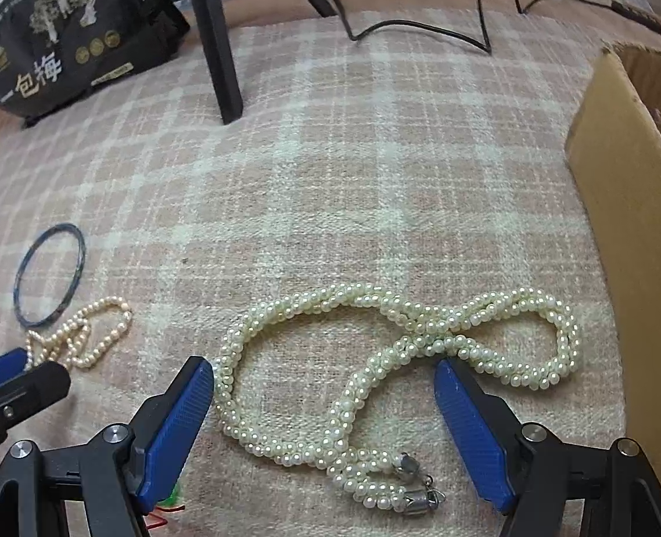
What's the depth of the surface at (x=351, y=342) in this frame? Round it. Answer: 5 inches
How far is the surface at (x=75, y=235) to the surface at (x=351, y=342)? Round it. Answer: 7 inches
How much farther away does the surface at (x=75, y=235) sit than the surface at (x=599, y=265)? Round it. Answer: 2 inches
